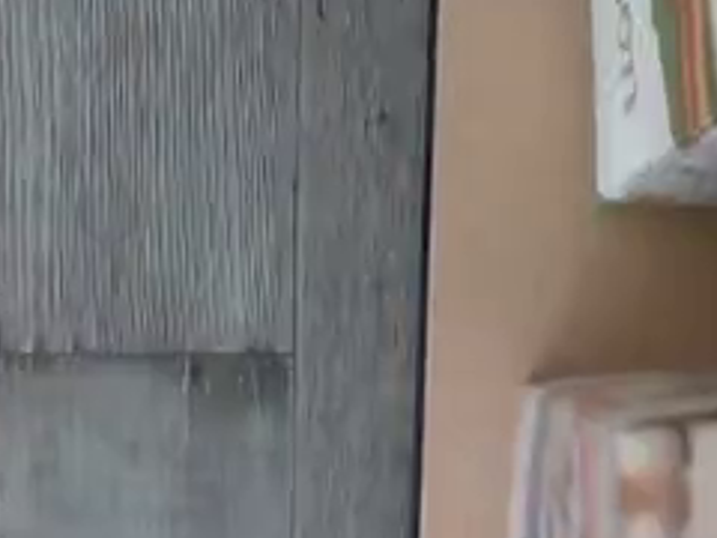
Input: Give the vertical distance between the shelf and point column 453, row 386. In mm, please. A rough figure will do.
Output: About 0 mm.
